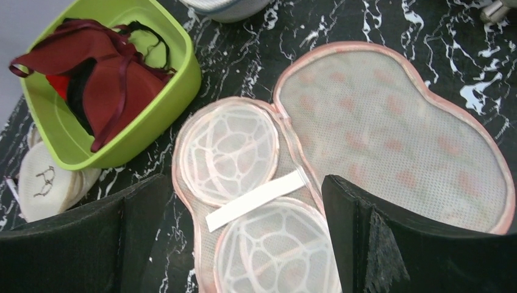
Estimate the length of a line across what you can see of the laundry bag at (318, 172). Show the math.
Physical span ≈ 35.9 cm
Edges: (193, 217), (473, 118)
Span in the image = sqrt((473 - 193)^2 + (217 - 118)^2) = 297 px
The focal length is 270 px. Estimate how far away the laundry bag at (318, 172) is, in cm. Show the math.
Depth = focal length * physical span / span in the image = 270 * 35.9 / 297 = 32.6 cm
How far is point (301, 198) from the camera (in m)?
0.320
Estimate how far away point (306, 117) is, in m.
0.361
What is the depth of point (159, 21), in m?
0.489
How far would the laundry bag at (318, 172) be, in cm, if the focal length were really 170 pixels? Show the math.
Depth = focal length * physical span / span in the image = 170 * 35.9 / 297 = 20.5 cm
